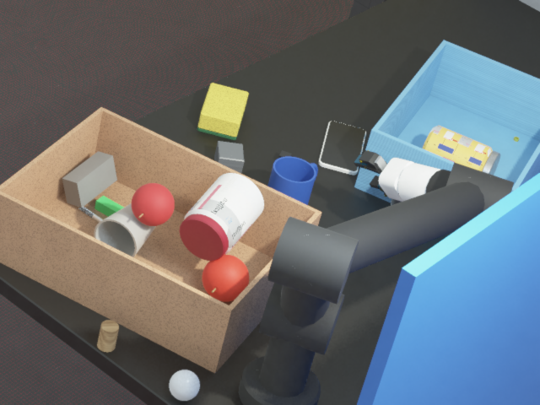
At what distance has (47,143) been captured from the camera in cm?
422.6

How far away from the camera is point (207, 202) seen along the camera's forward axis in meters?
2.430

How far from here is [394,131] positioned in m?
2.885

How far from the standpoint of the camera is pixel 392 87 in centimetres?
308.6

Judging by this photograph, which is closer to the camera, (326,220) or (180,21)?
(326,220)

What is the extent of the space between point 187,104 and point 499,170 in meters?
0.568

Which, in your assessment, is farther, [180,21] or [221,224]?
[180,21]

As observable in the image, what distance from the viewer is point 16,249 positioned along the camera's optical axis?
2413 mm

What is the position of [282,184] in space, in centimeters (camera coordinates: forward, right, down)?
(262.8, 2.0, -2.9)

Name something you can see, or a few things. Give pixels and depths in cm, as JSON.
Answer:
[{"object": "cup", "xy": [123, 231], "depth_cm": 253.4}, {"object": "sponge", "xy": [223, 111], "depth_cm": 282.7}]

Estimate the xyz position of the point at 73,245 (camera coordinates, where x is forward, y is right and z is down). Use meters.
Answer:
(2.357, -0.282, 0.063)

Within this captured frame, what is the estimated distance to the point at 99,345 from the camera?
7.651 ft

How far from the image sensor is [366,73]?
3.105 metres

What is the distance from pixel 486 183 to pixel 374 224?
1.011 feet

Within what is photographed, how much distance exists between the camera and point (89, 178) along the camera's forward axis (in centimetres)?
256.5

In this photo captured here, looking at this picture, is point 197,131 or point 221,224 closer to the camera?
point 221,224

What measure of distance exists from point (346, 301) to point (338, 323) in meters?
0.057

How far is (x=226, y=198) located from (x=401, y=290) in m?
0.573
